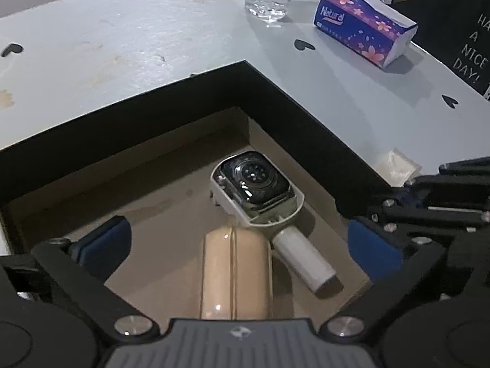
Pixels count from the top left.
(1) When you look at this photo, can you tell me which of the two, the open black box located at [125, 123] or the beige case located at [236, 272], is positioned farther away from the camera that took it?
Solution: The open black box, by depth.
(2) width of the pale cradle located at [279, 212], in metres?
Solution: Looks like 0.061 m.
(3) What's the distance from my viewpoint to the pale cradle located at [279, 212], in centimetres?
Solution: Around 22.9 cm.
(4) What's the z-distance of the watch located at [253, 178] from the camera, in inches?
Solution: I'd estimate 9.3 in.
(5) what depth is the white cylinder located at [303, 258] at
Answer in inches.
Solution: It's about 8.4 in away.
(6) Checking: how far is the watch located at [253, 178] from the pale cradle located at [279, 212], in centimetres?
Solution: Around 2.8 cm, point to point.
